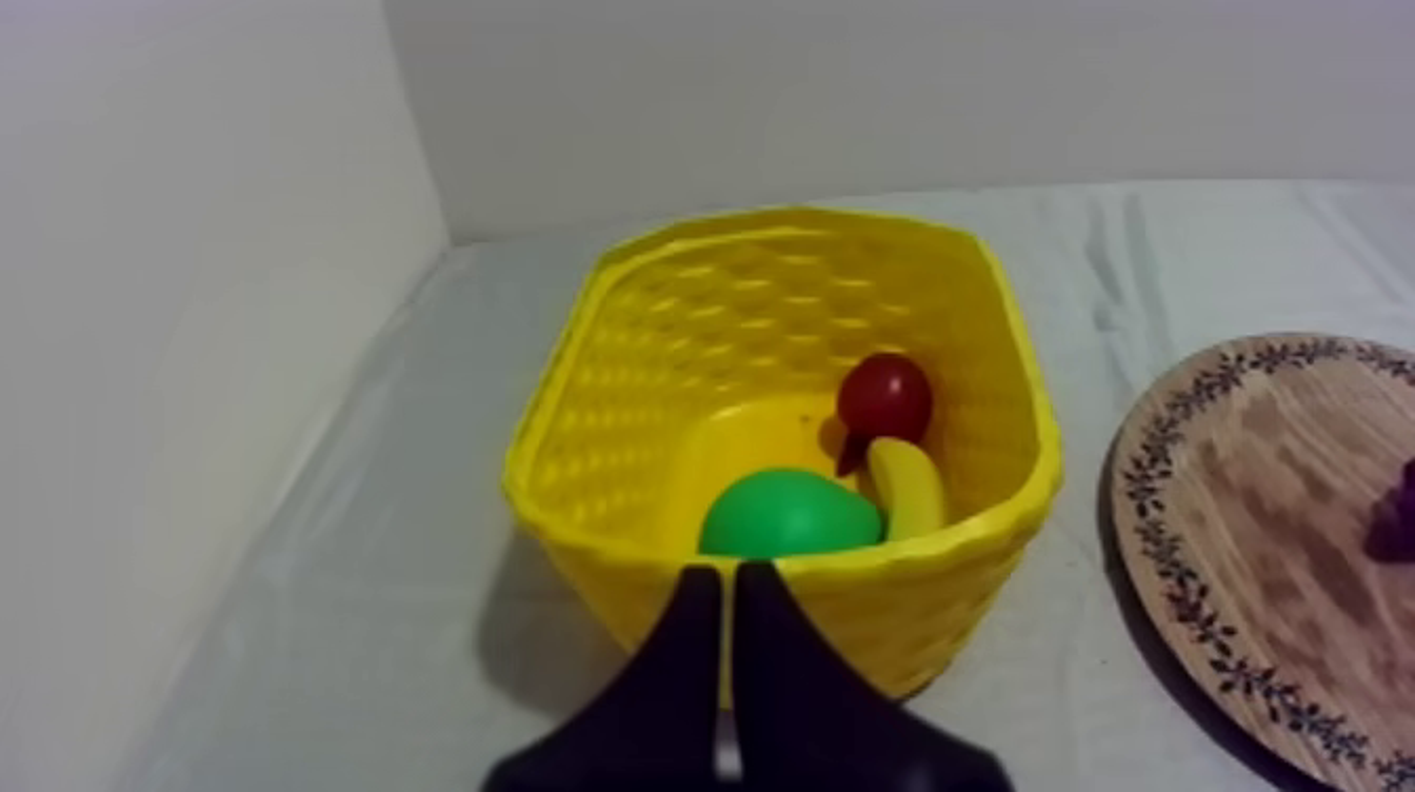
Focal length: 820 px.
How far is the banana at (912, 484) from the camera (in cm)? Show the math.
Actual size ≈ 2.8 cm
Opposite edges: (877, 494), (938, 478)
Size in pixels = √((938 - 877)² + (494 - 478)²) = 63 px
Distance from the camera = focal length · actual size / size in pixels = 820 · 2.8 / 63 = 36.4 cm
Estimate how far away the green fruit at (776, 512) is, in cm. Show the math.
Actual size ≈ 6.8 cm
Opposite edges: (704, 521), (870, 502)
Size in pixels = √((870 - 704)² + (521 - 502)²) = 167 px
Distance from the camera = focal length · actual size / size in pixels = 820 · 6.8 / 167 = 33.4 cm
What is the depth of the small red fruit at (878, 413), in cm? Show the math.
Actual size ≈ 4.7 cm
Opposite edges: (836, 413), (931, 413)
Size in pixels = 931 - 836 = 95 px
Distance from the camera = focal length · actual size / size in pixels = 820 · 4.7 / 95 = 40.6 cm
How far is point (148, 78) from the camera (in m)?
0.352
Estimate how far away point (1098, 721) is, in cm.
26.7
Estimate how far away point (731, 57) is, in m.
0.602
